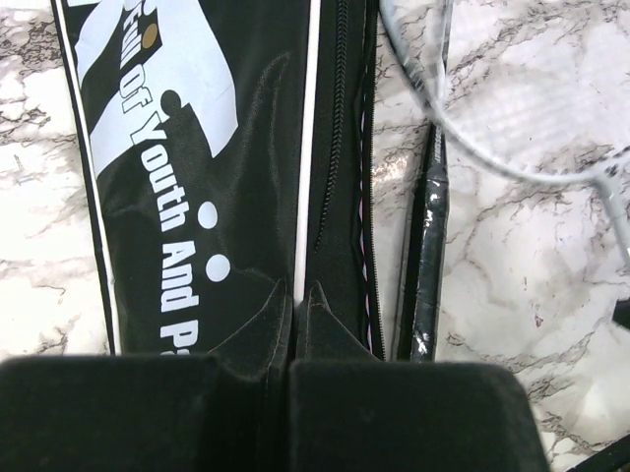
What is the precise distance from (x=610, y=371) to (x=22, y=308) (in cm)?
40.4

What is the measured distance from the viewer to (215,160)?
17.9 centimetres

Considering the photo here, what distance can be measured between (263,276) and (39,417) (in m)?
0.133

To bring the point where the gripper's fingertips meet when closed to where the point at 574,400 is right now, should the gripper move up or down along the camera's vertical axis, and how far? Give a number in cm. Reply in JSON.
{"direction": "down", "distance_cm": 10.0}

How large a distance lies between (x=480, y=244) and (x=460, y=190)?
4.2cm

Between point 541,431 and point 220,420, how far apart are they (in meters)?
0.313

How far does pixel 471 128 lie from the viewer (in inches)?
11.07

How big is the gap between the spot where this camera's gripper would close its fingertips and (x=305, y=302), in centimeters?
3.0

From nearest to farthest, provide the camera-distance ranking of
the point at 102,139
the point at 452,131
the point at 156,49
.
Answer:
the point at 156,49
the point at 102,139
the point at 452,131

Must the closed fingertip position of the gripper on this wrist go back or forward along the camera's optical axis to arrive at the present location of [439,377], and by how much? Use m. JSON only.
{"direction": "back", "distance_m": 0.116}

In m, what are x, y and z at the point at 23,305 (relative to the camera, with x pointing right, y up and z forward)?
(-0.170, -0.037, 0.220)

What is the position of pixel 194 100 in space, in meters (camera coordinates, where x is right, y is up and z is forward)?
(-0.059, 0.067, 0.184)

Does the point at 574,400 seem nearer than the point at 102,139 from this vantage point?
No

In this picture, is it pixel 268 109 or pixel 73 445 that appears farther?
pixel 268 109

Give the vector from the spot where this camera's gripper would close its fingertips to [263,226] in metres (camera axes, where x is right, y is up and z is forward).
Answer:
(-0.018, 0.025, 0.021)

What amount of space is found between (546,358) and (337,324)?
252 millimetres

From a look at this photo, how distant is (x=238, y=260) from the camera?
0.170 metres

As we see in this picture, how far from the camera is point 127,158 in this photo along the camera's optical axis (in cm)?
20.4

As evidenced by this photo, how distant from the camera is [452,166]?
0.906 ft

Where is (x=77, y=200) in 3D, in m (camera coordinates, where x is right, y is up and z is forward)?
(-0.144, 0.024, 0.229)

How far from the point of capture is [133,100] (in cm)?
20.1

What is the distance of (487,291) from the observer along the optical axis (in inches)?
10.83

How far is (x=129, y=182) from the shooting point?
8.01 inches

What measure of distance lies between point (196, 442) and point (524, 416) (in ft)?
0.093

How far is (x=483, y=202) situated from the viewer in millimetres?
279

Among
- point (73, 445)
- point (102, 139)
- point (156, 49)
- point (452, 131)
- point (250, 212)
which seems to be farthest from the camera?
point (452, 131)

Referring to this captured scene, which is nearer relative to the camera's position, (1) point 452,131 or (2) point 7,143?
(2) point 7,143
